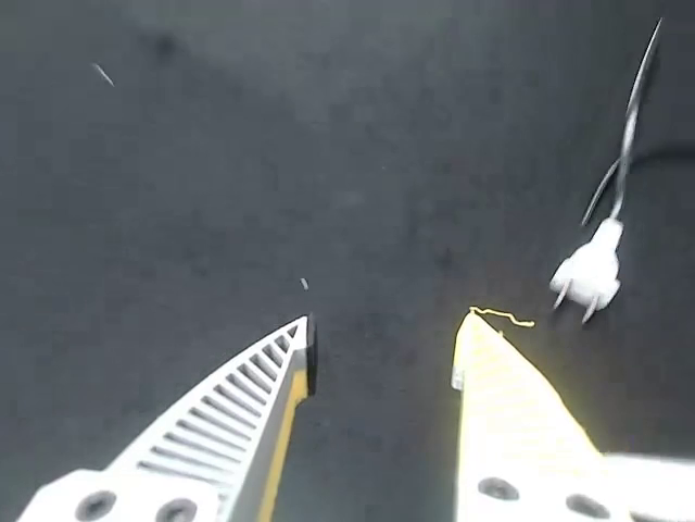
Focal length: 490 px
Range to the surface at x=453, y=437? 205 mm
Let me know the depth of the plug at x=585, y=272. 226 mm
So how far away from us is the surface at x=320, y=201 in this picture? 256 mm
Is the camera more than 120 mm away from the surface at x=77, y=418? yep
camera to the surface at x=279, y=201 distance pls 257 mm
distance camera the surface at x=379, y=282 236 mm
How far does the camera sit from the surface at x=111, y=288? 240 mm
